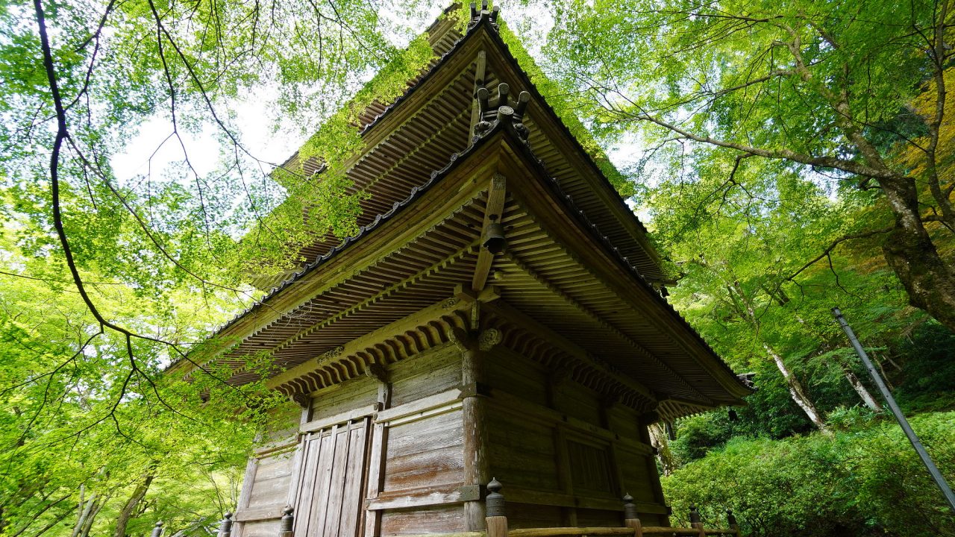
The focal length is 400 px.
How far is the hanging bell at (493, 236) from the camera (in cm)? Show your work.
Edge pixels: (498, 219), (490, 253)
True size ≈ 30.6 cm
Size in the image = √((498 - 490)² + (253 - 219)²) = 35 px
Distance from the camera = focal length · true size / size in the image = 400 · 30.6 / 35 = 349.7 cm
